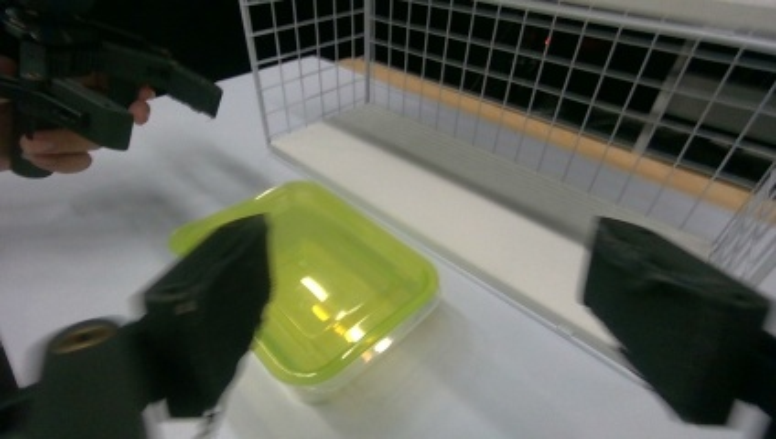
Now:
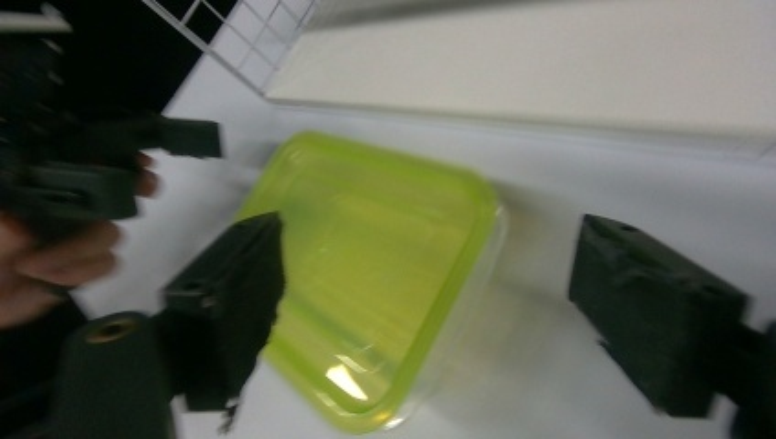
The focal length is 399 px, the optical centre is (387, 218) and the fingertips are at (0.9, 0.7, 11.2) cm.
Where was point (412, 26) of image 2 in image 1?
[404, 166]
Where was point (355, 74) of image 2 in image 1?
[352, 170]
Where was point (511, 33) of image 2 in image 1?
[466, 206]
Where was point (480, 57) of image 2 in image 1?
[442, 208]
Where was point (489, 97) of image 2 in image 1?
[439, 233]
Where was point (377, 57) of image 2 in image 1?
[373, 170]
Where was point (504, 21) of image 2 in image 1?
[464, 197]
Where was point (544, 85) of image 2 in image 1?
[475, 243]
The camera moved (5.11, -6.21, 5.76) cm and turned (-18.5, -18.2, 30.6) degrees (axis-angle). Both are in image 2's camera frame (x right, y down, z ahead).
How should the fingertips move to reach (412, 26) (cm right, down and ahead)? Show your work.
In image 1: (404, 166)
Lens distortion: small
Corrected for the turn = (404, 166) rotated by (18.5, 18.2, -30.6) degrees = (468, -16)
Disparity in x = 468 − 412 = 56 px
Pixels from centre = 468 − 387 = 81 px
Depth = (focal length × move right − pixels from centre × move ahead) ÷ disparity = (399 × 5.11 − 81 × 5.76) ÷ 56 = (2038.89 − 466.56) ÷ 56 = 1572.33 ÷ 56 = 28.1 cm
Right of the camera = (x − centre x) × depth ÷ focal length = (412 − 387) × 28.1 ÷ 399 = 1.8 cm
Down from the camera = (y − centre y) × depth ÷ focal length = (26 − 218) × 28.1 ÷ 399 = -13.5 cm
Offset = (right, down, depth) − fingertips = (1.8, -13.5, 28.1) − (0.9, 0.7, 11.2) = (0.9, -14.2, 16.9) cm
If I closed now, would that point be between the fingertips? no
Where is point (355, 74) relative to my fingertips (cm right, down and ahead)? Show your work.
In image 1: (352, 170)
Lens distortion: small
Corrected for the turn = (352, 170) rotated by (18.5, 18.2, -30.6) degrees = (419, 26)
Disparity in x = 419 − 355 = 64 px
Pixels from centre = 419 − 387 = 32 px
Depth = (focal length × move right − pixels from centre × move ahead) ÷ disparity = (399 × 5.11 − 32 × 5.76) ÷ 64 = (2038.89 − 184.32) ÷ 64 = 1854.57 ÷ 64 = 29.0 cm
Right of the camera = (x − centre x) × depth ÷ focal length = (355 − 387) × 29.0 ÷ 399 = -2.3 cm
Down from the camera = (y − centre y) × depth ÷ focal length = (74 − 218) × 29.0 ÷ 399 = -10.5 cm
Offset = (right, down, depth) − fingertips = (-2.3, -10.5, 29.0) − (0.9, 0.7, 11.2) = (-3.2, -11.2, 17.8) cm
If I closed now, would that point be between the fingertips? no
